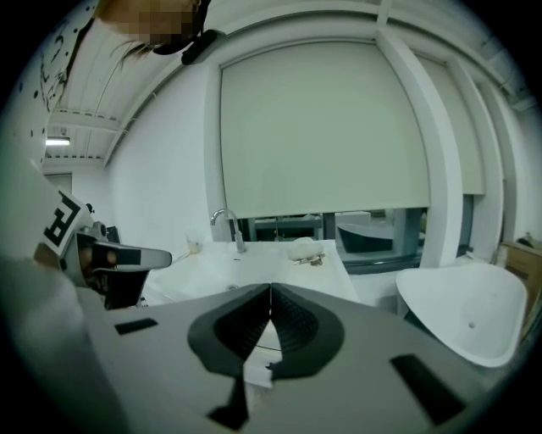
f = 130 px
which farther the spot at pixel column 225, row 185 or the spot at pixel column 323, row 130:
the spot at pixel column 225, row 185
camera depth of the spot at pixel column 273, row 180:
83.3 centimeters
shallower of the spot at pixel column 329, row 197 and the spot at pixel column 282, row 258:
the spot at pixel column 282, row 258
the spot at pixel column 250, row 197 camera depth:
89.8 centimeters
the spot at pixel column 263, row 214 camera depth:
89.0 centimeters
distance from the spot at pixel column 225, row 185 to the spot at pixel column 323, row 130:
79.2 centimeters
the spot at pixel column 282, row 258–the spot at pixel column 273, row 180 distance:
50.0 centimeters
